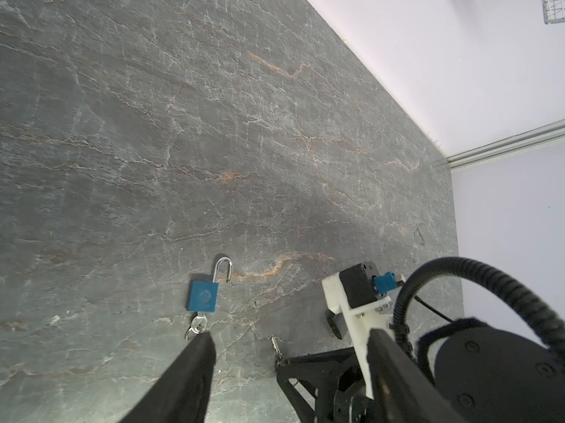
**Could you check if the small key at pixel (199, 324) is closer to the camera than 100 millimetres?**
no

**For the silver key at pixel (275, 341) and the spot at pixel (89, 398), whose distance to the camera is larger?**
the silver key at pixel (275, 341)

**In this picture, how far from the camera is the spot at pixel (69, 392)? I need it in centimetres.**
17.2 centimetres

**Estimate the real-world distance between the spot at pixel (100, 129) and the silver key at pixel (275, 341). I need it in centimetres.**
25.5 centimetres

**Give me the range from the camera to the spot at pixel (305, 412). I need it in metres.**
0.227 metres

